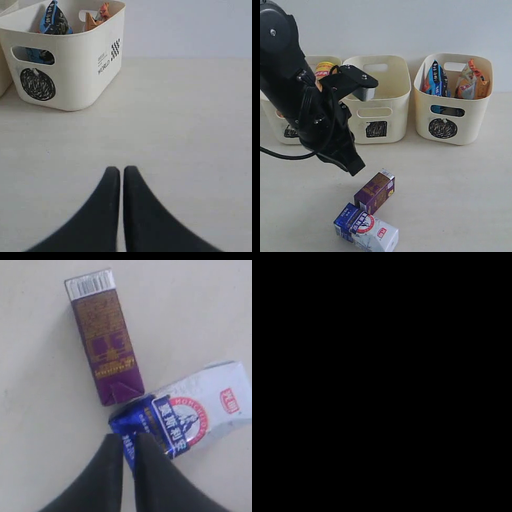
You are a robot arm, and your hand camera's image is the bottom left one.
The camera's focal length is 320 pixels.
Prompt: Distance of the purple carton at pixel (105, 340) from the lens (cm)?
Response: 21.2 cm

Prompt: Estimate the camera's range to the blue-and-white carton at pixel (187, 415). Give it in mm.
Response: 220 mm

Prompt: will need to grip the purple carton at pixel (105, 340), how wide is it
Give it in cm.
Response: 3.0 cm

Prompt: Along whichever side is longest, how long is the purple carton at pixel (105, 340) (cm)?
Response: 8.6 cm

